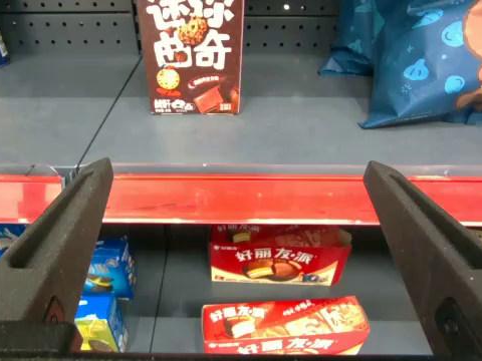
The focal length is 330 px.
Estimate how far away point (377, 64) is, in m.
0.356
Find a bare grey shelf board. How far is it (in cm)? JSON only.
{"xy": [19, 113], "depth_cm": 35.6}
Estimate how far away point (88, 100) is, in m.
0.382
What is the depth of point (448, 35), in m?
0.283
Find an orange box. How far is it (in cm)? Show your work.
Location: (304, 326)
Opposite edges: (202, 325), (369, 325)
Size in pixels = 369 - 202 = 167 px
Real size ~ 24.7 cm
Distance from the camera = focal length * real size / size in pixels = 330 * 24.7 / 167 = 48.8 cm
